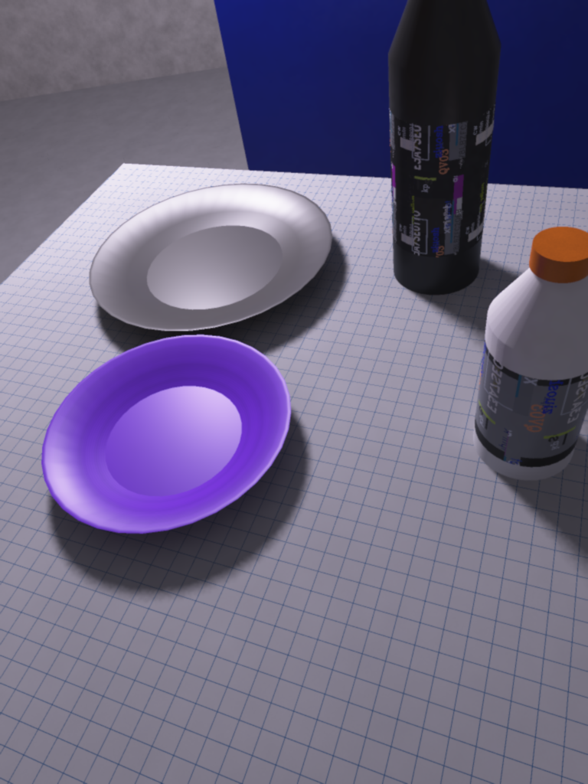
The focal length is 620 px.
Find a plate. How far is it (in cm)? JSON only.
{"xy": [166, 434], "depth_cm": 46.8}
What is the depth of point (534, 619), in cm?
34.4
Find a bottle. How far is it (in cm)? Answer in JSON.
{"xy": [537, 362], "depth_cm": 32.8}
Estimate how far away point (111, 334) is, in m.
0.564
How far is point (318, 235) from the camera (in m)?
0.592
